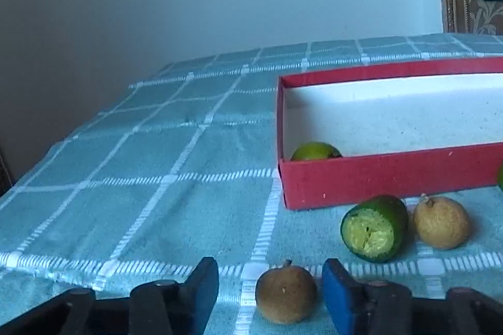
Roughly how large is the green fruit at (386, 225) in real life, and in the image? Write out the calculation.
Real size ≈ 3.5 cm
Opposite edges: (346, 246), (408, 215)
Size in the image = √((408 − 346)² + (246 − 215)²) = 69 px
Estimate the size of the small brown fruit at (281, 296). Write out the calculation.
Real size ≈ 2.7 cm
Opposite edges: (258, 309), (313, 280)
Size in the image = √((313 − 258)² + (309 − 280)²) = 62 px
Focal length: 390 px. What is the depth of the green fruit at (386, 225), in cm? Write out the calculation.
Depth = focal length × real size ÷ size in the image = 390 × 3.5 ÷ 69 = 19.8 cm
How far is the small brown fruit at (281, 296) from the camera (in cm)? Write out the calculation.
Depth = focal length × real size ÷ size in the image = 390 × 2.7 ÷ 62 = 17.0 cm
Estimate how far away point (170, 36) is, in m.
0.847
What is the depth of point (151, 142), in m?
0.375
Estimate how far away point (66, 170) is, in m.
0.355
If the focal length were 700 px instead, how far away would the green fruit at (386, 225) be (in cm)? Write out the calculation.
Depth = focal length × real size ÷ size in the image = 700 × 3.5 ÷ 69 = 35.5 cm
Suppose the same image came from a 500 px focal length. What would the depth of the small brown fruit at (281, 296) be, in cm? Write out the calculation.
Depth = focal length × real size ÷ size in the image = 500 × 2.7 ÷ 62 = 21.8 cm
